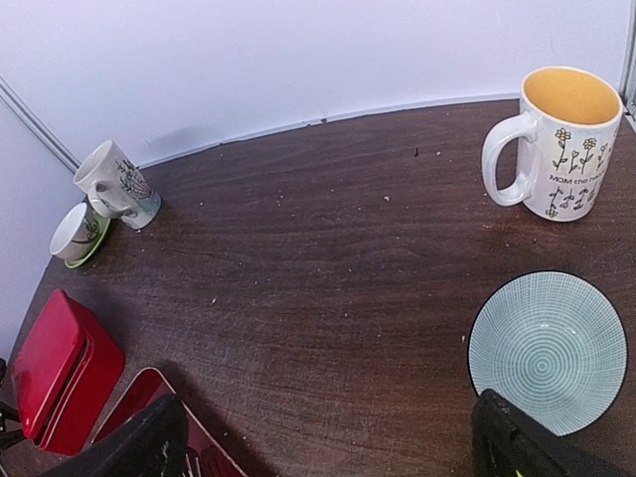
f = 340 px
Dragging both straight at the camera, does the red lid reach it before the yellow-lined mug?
No
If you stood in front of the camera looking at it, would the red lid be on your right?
Yes
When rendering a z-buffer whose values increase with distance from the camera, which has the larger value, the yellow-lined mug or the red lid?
The red lid
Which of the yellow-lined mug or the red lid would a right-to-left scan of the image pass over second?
The red lid
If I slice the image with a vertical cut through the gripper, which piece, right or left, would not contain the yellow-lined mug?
Left
